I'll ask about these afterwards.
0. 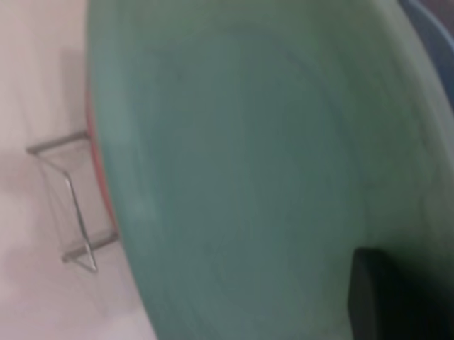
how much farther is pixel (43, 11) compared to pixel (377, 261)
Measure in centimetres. 21.1
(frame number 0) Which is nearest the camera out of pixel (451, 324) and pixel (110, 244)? pixel (451, 324)
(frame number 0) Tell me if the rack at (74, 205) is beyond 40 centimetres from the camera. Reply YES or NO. NO.
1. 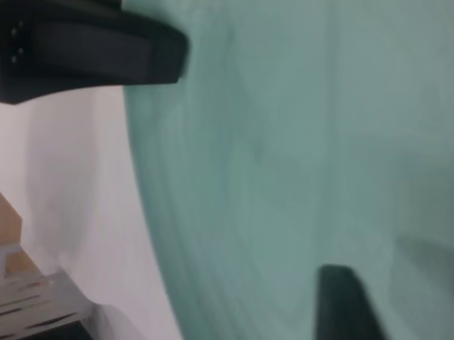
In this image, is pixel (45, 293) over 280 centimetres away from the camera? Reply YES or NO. NO.
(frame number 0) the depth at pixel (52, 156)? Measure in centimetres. 33.1
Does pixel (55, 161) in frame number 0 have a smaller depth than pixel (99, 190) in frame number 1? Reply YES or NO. YES.
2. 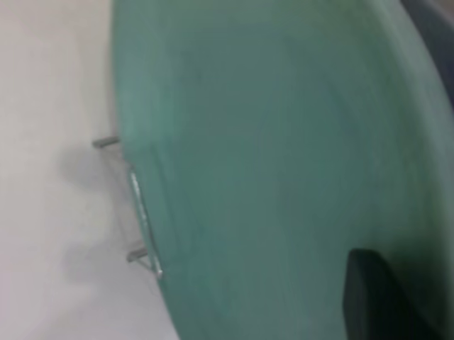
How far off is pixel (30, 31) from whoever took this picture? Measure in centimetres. 29.4
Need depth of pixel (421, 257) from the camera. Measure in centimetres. 10.9
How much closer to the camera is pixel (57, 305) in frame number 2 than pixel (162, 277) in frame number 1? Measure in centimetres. 6.1
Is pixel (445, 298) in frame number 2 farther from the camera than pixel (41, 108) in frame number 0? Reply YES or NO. NO.
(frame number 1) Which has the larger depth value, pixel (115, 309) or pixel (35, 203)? pixel (35, 203)
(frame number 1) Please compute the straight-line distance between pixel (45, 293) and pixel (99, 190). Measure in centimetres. 92.1
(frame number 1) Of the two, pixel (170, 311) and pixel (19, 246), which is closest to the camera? pixel (170, 311)
